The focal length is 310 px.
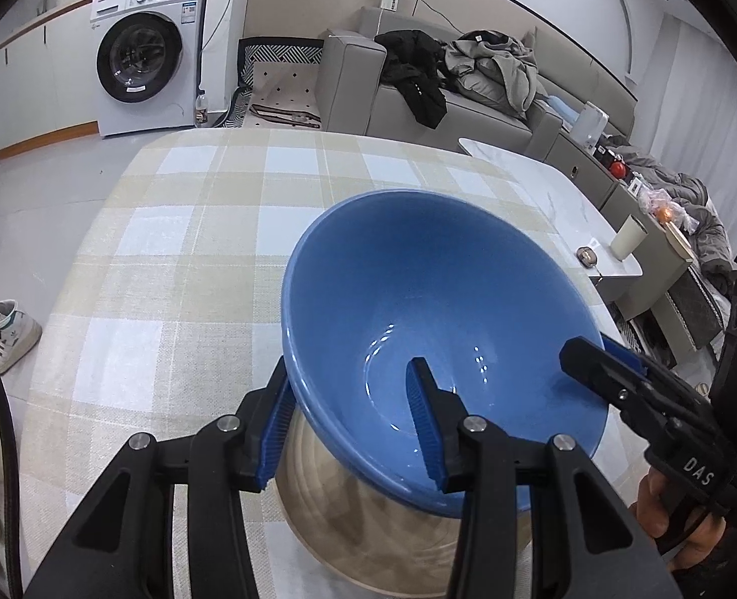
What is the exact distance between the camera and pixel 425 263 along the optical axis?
205 millimetres

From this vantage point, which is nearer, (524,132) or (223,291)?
(223,291)

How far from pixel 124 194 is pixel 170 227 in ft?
0.447

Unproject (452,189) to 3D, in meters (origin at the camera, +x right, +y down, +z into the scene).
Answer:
(0.164, -0.211, 0.557)

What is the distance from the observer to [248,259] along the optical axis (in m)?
0.335

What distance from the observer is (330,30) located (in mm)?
1681

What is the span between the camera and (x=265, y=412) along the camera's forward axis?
8.5 centimetres

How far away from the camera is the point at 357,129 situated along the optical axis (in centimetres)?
171.4

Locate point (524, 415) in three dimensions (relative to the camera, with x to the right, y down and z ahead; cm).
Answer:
(10.0, 7.4, 16.9)

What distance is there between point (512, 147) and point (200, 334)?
2386mm

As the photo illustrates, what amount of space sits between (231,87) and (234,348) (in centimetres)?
231.5

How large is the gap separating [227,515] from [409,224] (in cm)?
18.0

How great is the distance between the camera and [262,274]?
32.7 centimetres

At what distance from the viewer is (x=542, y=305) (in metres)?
0.193

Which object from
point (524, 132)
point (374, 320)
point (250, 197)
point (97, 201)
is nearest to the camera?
point (374, 320)

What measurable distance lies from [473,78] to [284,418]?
2494mm

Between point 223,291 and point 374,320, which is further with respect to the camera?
point 223,291

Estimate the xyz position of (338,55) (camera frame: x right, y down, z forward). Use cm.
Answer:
(-15.6, -141.2, 137.9)

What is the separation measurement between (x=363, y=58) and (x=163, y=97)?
127.4 cm

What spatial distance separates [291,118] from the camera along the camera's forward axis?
192.5 cm

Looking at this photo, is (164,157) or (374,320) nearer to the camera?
(374,320)

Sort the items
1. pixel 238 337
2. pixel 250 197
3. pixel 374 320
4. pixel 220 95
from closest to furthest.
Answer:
pixel 374 320
pixel 238 337
pixel 250 197
pixel 220 95

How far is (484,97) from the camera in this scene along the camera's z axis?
5.959 feet
